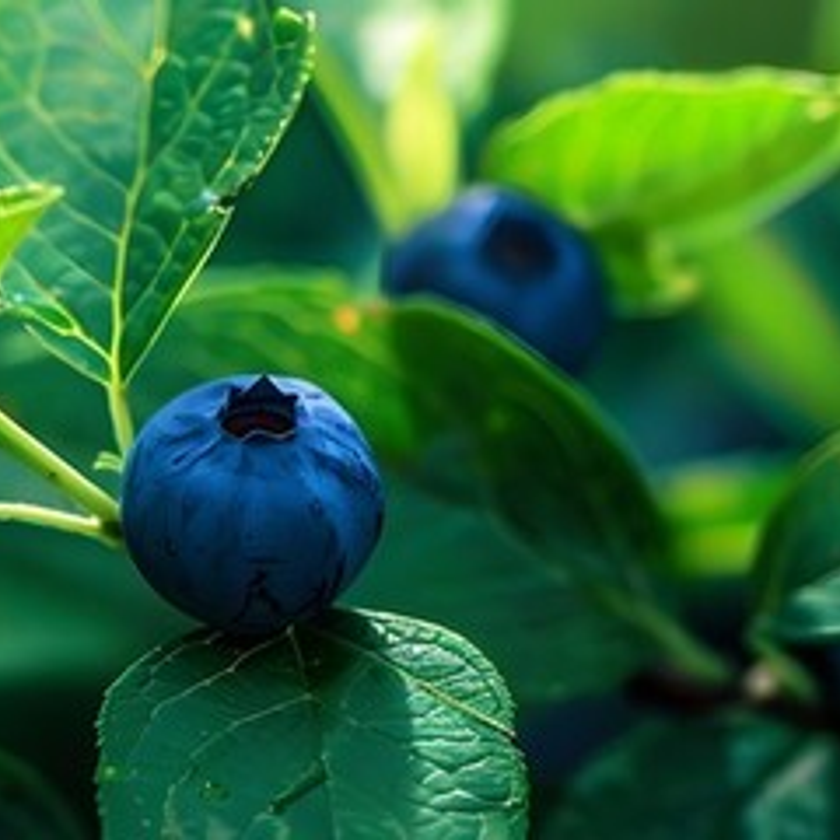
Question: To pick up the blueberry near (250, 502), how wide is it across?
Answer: 1 centimeter

